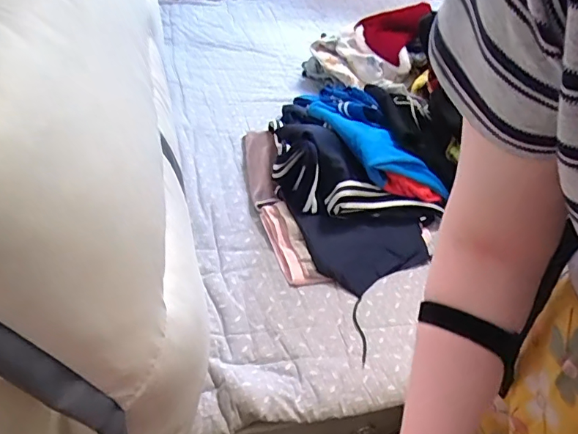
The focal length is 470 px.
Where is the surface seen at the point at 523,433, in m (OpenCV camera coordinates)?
(0.265, 0.245, 0.528)

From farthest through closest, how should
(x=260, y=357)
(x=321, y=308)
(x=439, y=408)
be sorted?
(x=321, y=308) → (x=260, y=357) → (x=439, y=408)

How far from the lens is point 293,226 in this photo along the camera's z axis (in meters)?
0.968

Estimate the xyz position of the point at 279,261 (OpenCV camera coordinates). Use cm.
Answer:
(-1.9, 9.0, 94.6)

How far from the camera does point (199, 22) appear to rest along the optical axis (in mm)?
1747

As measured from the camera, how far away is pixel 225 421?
0.697m

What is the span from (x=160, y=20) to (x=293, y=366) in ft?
4.508

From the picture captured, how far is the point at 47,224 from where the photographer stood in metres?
0.331

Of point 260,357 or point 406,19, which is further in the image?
point 406,19

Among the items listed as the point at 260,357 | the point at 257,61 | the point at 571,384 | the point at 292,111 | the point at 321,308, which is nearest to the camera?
the point at 571,384

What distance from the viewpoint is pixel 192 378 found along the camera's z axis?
52.2 cm

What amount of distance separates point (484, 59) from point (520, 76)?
0.088ft

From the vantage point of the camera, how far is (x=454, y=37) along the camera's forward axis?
0.313m

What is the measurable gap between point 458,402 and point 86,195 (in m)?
0.340

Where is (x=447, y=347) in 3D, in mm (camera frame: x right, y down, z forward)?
(130, 107, 382)

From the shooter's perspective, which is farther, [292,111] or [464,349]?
[292,111]

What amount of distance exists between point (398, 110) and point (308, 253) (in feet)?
1.463

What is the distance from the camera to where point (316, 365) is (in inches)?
30.87

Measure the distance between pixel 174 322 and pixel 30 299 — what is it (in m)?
0.191

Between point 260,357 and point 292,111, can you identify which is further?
point 292,111

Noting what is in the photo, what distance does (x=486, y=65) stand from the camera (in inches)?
11.34

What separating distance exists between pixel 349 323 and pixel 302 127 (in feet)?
1.533

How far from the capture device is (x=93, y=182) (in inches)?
15.23
